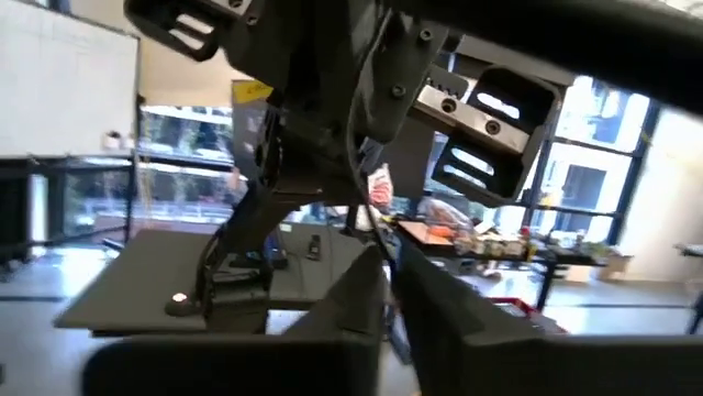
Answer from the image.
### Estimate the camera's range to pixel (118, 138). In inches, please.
102.5 in

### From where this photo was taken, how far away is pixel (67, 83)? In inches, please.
87.2 in

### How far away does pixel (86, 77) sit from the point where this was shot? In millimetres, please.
2301 mm

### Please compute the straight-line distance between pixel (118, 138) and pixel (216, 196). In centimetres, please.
88.5 cm

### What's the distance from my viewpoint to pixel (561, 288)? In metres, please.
3.986 m

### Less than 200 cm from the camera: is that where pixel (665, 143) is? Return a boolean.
false

